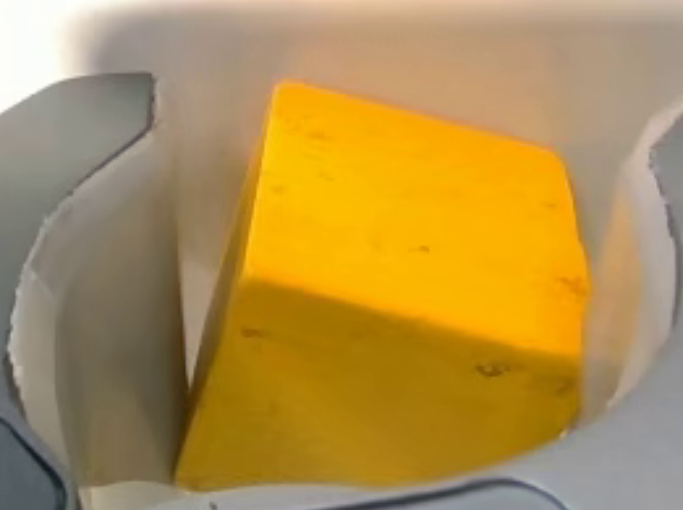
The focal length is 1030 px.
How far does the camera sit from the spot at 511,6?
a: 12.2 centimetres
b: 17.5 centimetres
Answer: a
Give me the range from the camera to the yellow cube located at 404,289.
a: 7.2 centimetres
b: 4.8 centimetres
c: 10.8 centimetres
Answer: c
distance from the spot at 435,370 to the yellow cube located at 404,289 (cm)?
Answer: 0.9 centimetres.
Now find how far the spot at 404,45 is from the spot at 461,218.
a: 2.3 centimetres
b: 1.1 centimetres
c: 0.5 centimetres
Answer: a
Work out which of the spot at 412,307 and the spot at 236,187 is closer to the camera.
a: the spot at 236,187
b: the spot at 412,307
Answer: b
